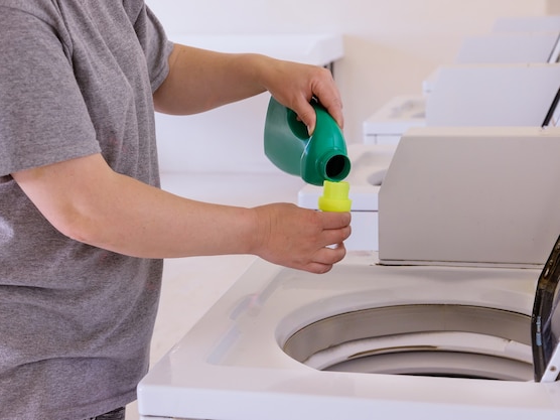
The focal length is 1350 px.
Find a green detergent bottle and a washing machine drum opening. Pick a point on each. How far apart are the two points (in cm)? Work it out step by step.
Green detergent bottle: at (304, 146), depth ≈ 213.7 cm
Washing machine drum opening: at (420, 342), depth ≈ 225.4 cm
Gap across the image ≈ 37.9 cm
Depth gap = 225.4 − 213.7 = 11.7 cm
Distance = √(gap across the image² + depth gap²) = √(37.9² + 11.7²) = 39.7 cm
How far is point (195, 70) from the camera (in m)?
2.331
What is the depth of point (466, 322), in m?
2.216
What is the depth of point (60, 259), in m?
1.942
